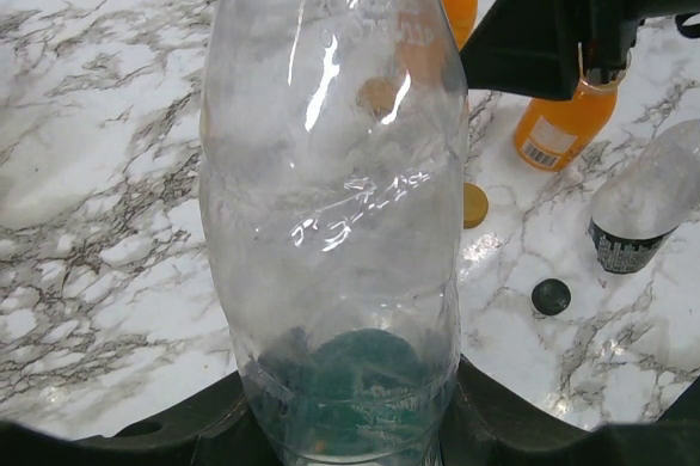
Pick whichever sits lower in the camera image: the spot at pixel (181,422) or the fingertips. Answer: the spot at pixel (181,422)
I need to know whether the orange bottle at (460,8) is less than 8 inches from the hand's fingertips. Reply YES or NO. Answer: NO
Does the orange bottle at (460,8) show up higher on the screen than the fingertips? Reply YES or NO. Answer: YES
